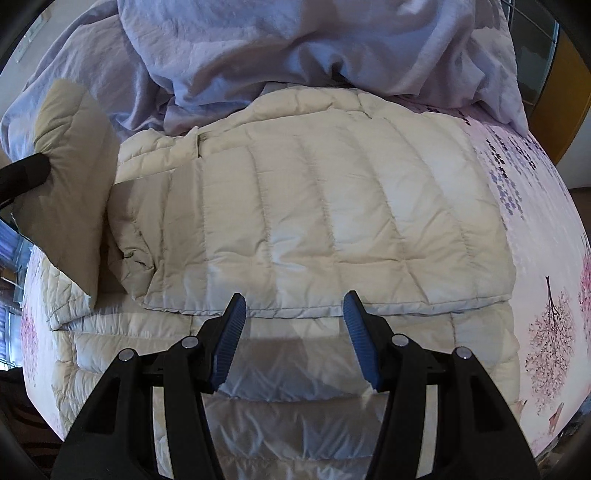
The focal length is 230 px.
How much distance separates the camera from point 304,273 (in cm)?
15.1

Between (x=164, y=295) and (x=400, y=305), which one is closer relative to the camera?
(x=400, y=305)

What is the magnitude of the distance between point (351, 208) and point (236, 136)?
0.154 m

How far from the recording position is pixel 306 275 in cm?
15.0

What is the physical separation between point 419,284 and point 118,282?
0.250m

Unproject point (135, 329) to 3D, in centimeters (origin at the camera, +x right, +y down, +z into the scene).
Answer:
(-13.3, 7.6, 14.6)

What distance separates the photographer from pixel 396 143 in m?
0.176

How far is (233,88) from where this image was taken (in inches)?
9.10

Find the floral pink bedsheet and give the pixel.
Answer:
(547,288)

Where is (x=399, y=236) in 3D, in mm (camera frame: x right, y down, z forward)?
(72, -2, 146)

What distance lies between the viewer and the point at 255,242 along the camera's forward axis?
16.3 cm

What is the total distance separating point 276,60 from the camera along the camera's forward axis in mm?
222

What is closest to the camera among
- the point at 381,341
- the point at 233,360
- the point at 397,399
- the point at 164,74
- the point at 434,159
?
the point at 397,399

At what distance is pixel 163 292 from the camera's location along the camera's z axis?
158 mm

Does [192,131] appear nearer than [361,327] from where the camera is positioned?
No

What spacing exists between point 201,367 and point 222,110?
0.304 meters

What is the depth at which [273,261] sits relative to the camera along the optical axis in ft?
0.515

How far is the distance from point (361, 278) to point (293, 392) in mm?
85
